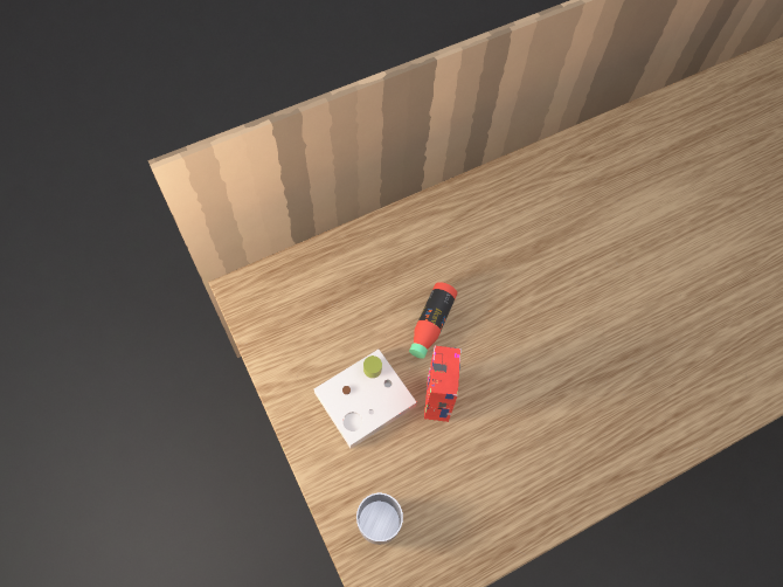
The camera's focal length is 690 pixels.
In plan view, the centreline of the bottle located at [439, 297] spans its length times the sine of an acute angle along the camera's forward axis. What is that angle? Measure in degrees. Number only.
66
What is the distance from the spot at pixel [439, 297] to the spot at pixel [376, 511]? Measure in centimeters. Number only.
38.5
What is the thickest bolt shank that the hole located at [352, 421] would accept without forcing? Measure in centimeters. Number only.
3.4
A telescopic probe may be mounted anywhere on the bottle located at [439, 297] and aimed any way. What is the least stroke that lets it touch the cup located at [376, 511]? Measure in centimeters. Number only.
25.1
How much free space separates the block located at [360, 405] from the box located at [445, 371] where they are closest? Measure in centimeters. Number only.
1.6
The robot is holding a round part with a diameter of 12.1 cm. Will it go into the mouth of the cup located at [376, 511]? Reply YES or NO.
NO
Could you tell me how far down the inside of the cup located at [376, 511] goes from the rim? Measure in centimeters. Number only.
4.9
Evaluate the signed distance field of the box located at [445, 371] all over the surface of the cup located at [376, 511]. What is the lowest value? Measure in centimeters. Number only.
15.1
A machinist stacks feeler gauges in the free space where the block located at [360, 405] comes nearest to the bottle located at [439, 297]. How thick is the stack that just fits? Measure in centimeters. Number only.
4.3
